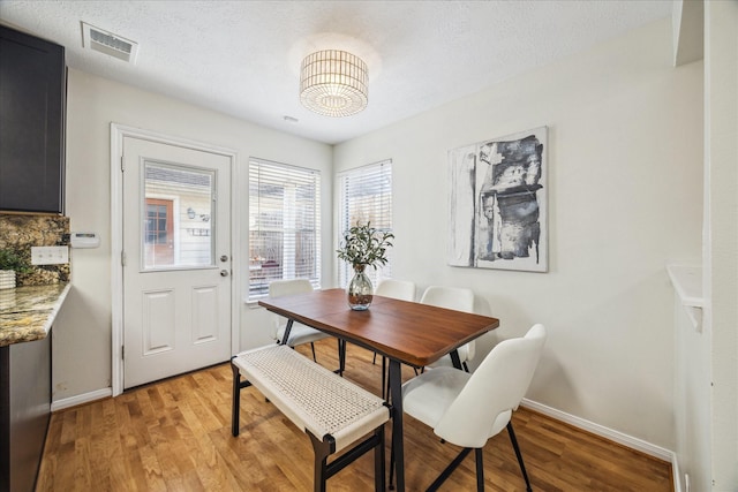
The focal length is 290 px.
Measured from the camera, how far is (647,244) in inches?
67.1

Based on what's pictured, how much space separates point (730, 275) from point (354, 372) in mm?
2551

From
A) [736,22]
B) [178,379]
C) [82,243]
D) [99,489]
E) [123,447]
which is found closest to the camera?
[736,22]

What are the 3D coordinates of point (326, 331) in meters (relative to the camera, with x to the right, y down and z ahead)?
(-0.23, 0.47, 1.61)

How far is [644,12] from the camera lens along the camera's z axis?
5.32 ft

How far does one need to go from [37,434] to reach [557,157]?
3456 mm

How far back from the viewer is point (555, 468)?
160cm

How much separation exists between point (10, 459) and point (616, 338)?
2920mm

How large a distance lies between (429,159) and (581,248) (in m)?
1.46

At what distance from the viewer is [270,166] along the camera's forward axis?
3.31m

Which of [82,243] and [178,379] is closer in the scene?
[82,243]

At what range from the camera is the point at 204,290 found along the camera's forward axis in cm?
282

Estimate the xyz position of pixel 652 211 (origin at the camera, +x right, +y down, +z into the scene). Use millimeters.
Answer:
(1628, -199, 1693)

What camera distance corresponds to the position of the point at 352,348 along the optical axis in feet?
10.9

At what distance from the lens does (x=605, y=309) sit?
1.85 metres

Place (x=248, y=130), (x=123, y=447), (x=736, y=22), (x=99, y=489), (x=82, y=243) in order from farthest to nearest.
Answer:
(x=248, y=130), (x=82, y=243), (x=123, y=447), (x=99, y=489), (x=736, y=22)

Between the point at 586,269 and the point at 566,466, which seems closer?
the point at 566,466

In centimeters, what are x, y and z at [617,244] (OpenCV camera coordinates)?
(152, -1, 181)

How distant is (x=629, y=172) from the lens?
177 centimetres

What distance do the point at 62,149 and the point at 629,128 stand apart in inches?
139

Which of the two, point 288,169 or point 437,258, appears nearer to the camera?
point 437,258

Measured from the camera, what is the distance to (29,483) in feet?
4.34

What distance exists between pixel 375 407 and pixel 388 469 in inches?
23.2
